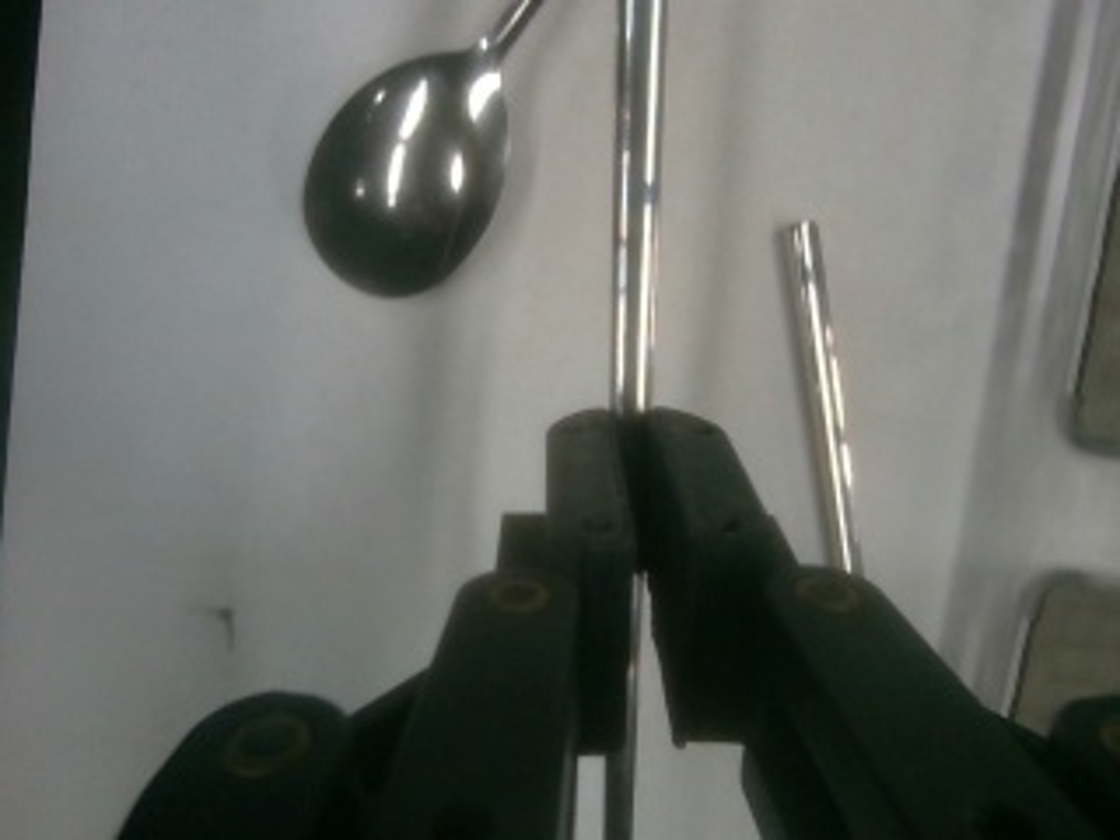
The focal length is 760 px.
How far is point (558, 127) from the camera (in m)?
0.167
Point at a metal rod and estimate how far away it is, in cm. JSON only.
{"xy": [803, 239], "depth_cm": 17.8}
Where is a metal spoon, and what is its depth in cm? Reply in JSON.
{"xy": [407, 173], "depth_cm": 15.2}
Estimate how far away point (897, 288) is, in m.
0.185
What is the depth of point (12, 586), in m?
0.158
